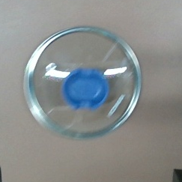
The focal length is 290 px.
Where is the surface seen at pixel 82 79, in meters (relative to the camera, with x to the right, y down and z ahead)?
(-0.012, -0.016, 0.401)

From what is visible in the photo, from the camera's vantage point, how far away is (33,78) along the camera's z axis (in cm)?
44.3

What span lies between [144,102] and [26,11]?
0.739 ft

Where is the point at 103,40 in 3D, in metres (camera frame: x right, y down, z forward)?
(0.020, -0.076, 0.437)

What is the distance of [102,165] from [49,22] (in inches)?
9.38

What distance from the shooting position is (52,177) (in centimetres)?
47.0

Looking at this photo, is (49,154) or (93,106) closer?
(93,106)

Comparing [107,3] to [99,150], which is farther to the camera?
[99,150]

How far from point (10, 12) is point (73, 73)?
13.3cm

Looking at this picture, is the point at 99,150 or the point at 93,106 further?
the point at 99,150

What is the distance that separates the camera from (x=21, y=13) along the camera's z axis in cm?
42.6

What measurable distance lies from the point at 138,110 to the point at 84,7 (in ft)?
0.587

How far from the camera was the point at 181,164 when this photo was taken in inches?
18.72

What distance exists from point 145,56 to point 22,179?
272 mm

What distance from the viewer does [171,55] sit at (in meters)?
0.445

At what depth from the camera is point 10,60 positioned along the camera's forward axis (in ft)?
1.433

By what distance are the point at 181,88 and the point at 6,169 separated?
30.3cm

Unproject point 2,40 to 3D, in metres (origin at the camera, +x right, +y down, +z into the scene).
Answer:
(-0.130, -0.074, 0.431)

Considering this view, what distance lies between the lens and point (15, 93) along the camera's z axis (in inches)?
17.55

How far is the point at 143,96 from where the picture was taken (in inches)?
17.88

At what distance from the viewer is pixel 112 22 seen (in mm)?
433
